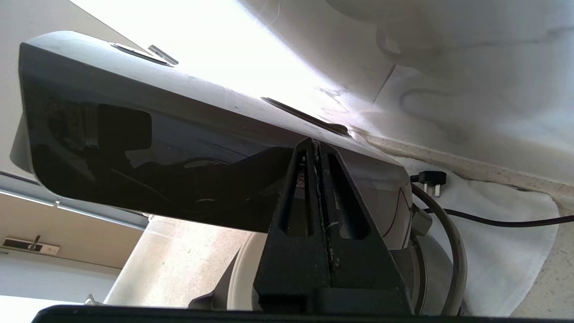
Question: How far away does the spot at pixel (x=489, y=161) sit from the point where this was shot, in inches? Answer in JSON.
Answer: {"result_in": 13.4}

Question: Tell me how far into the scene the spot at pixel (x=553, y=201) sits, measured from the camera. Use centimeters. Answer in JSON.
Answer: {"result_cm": 30.1}

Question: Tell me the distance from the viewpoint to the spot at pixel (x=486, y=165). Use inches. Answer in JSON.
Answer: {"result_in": 13.6}

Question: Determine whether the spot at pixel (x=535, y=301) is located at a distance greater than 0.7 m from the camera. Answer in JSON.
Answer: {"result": false}

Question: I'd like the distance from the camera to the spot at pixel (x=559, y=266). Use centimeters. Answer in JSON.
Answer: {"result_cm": 29.3}

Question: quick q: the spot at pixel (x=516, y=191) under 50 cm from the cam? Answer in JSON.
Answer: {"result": true}

